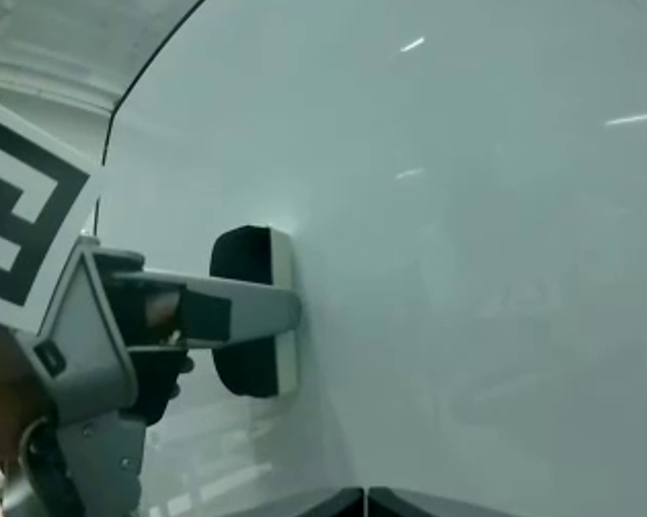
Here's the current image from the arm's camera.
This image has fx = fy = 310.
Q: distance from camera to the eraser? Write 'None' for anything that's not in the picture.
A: 18.6 cm from the camera.
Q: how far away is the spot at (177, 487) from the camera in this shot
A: The depth is 28.7 cm.
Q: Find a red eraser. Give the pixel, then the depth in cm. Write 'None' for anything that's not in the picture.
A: None
